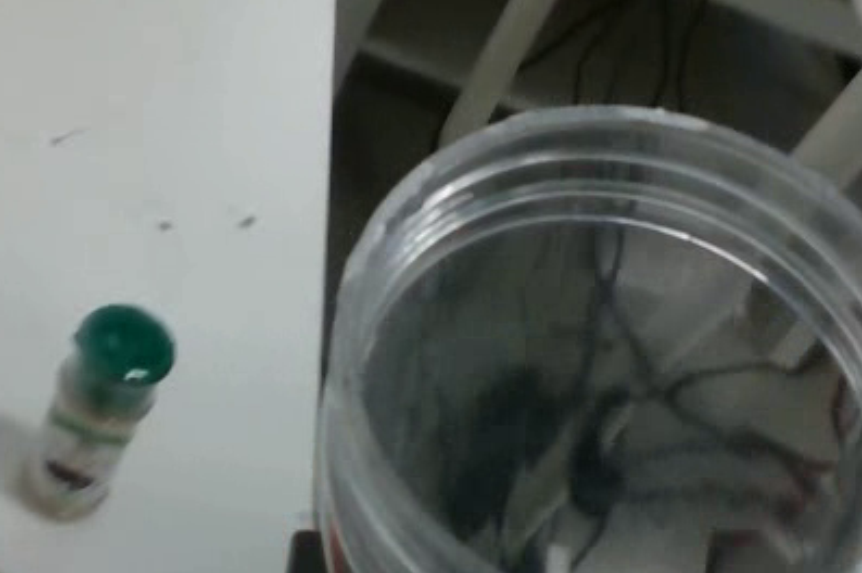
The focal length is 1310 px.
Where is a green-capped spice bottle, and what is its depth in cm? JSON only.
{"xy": [127, 354], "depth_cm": 47.9}
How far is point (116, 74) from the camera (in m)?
0.710
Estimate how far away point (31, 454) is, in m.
0.535
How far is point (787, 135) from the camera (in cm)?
152.8
